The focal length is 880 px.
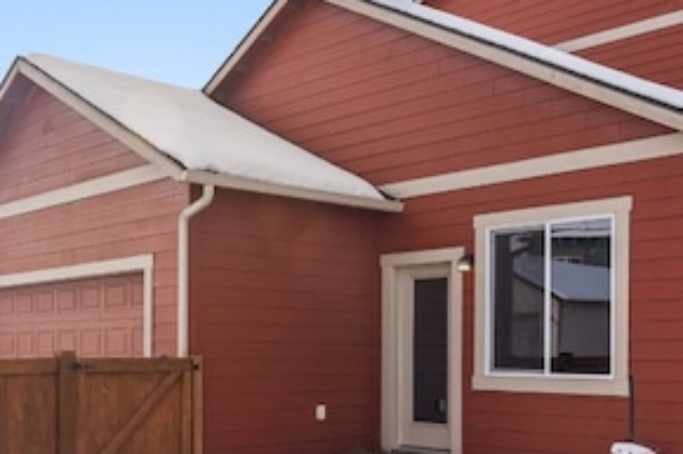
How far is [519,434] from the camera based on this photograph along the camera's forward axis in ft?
30.8

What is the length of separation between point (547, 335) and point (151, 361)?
4.15 metres

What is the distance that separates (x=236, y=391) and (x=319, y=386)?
1138 mm

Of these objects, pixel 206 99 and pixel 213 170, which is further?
pixel 206 99

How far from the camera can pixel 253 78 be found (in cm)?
1334

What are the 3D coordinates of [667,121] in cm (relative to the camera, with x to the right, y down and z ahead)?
(307, -100, 817)

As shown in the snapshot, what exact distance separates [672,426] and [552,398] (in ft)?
4.64

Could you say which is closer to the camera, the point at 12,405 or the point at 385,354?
the point at 12,405

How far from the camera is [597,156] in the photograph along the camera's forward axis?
9.01m

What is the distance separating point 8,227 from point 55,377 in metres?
5.13

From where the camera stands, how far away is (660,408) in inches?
322

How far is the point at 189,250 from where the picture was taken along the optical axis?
30.7ft

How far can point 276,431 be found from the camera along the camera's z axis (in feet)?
32.1

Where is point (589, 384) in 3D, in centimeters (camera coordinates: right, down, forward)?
(257, 163, 881)

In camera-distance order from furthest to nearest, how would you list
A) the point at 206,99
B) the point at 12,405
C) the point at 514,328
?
the point at 206,99
the point at 514,328
the point at 12,405

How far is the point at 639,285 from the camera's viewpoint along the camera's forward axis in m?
8.53

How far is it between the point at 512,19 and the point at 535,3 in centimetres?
54

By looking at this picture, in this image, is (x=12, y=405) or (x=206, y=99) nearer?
(x=12, y=405)

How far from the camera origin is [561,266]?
9.29 m

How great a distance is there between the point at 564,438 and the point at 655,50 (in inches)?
277

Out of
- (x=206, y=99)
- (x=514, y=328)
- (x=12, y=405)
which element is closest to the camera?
(x=12, y=405)

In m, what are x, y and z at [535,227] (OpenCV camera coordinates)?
(2.13, 0.00, 9.54)

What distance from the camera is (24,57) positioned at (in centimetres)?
1166
